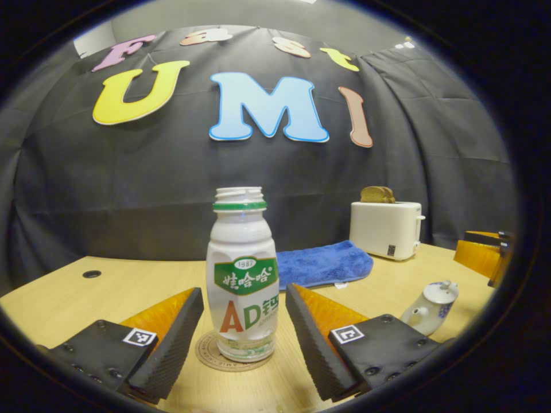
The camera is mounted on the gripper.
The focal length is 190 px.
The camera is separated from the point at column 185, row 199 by 0.43 metres.
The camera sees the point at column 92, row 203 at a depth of 0.34 metres.
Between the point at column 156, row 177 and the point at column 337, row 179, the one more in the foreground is the point at column 156, row 177.
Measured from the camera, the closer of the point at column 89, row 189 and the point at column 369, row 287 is the point at column 369, row 287.
